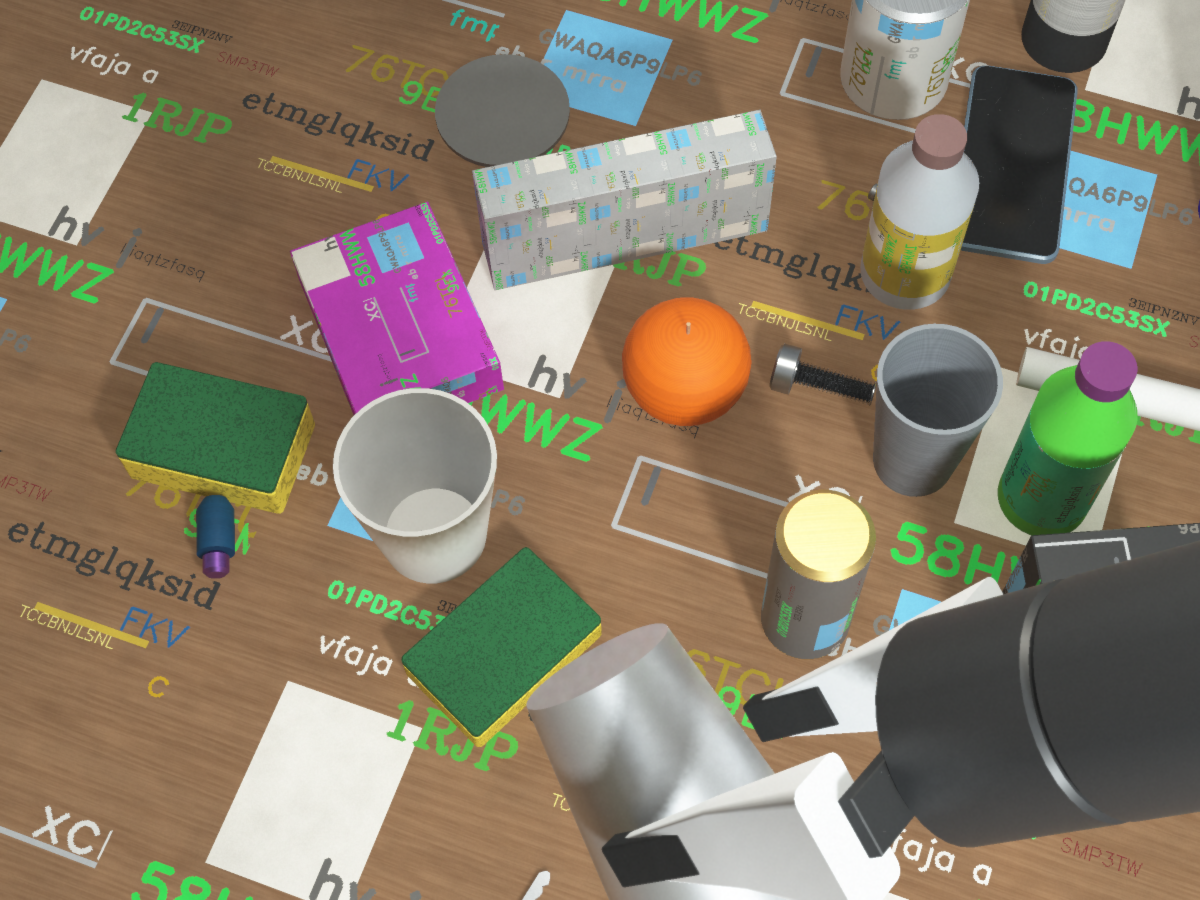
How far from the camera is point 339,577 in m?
1.09

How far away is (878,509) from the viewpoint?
1100 millimetres

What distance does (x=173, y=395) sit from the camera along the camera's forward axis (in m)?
1.10

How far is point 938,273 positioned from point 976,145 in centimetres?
12.9

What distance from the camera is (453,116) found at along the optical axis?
1.23 meters

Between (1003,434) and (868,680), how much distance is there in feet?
1.66

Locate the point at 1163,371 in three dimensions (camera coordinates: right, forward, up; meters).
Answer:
(0.357, 1.137, 0.050)

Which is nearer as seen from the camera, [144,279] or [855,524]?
[855,524]

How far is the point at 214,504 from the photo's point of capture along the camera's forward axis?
1.08 m

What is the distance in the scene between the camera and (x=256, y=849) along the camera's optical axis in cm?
101.6

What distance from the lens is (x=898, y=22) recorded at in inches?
44.48

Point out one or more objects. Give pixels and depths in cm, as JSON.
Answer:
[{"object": "cup", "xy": [641, 747], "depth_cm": 63.4}, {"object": "bottle", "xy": [920, 216], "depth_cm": 106.5}]

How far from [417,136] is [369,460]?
283mm

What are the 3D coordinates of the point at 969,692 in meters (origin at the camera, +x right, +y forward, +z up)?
(0.109, 0.530, -0.072)

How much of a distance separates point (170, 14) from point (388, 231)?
0.889 ft

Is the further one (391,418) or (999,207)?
(999,207)

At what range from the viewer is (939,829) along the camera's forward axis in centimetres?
55.4

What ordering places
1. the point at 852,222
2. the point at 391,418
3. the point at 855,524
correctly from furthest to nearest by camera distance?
the point at 852,222, the point at 391,418, the point at 855,524
